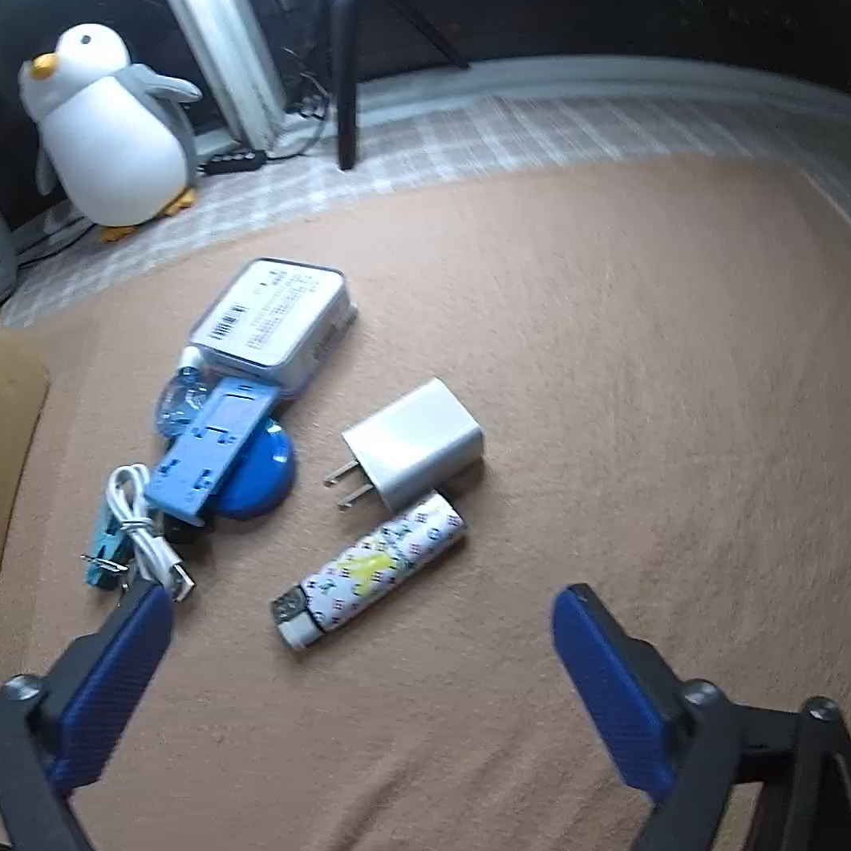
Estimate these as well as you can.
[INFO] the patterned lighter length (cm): 8
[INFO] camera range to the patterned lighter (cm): 18
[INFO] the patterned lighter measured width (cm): 2
